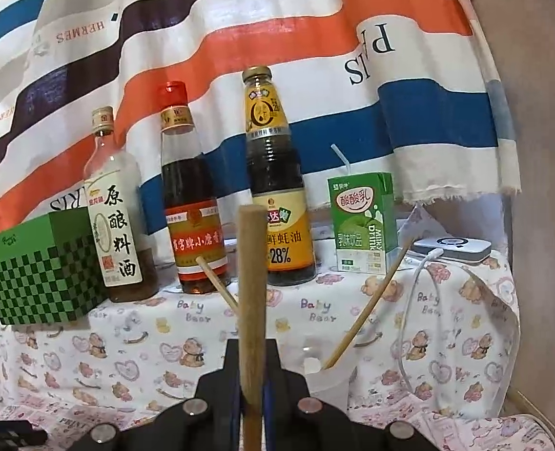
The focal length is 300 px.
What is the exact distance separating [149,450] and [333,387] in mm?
190

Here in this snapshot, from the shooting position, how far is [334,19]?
12.63 inches

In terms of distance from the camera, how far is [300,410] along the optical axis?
7.1 centimetres

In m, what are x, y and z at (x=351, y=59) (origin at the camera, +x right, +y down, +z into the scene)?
(0.096, -0.212, 0.330)

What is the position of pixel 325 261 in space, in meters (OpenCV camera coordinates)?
(0.062, 0.045, 0.382)

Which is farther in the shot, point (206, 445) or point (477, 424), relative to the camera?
point (477, 424)

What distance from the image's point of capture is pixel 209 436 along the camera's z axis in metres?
0.062

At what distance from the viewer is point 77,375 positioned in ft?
1.002

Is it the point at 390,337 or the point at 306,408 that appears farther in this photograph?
the point at 390,337

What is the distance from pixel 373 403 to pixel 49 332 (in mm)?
427

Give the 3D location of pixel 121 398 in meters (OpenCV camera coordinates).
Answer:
(-0.206, 0.226, 0.309)

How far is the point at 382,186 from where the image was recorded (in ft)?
0.975

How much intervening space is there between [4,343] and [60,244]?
25.1 cm

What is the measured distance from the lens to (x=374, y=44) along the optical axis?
24.8 cm

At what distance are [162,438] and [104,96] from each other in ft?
1.560

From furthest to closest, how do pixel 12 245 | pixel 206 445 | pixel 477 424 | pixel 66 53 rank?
pixel 66 53 → pixel 12 245 → pixel 477 424 → pixel 206 445

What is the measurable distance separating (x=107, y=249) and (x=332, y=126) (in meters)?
0.309

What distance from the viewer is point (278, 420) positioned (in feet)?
0.226

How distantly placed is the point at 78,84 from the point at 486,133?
0.543 metres

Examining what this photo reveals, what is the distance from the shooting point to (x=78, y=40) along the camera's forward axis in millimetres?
323

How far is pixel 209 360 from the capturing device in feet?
0.995

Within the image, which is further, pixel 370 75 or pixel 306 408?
pixel 370 75

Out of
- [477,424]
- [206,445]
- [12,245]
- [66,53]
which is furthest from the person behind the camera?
[66,53]
